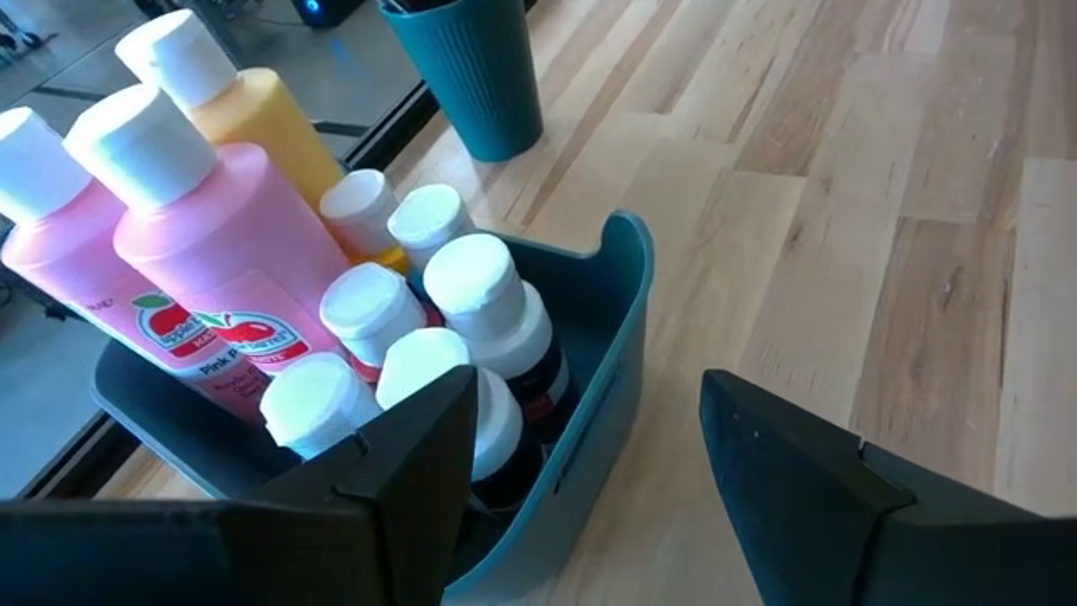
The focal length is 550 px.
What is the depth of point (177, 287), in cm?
15.3
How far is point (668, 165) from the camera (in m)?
0.32
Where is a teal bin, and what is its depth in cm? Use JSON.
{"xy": [465, 42], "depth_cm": 29.4}
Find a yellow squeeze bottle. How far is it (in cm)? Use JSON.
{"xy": [238, 103], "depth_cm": 18.5}
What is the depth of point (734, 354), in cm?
23.4
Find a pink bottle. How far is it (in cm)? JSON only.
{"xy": [222, 234], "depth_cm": 14.6}
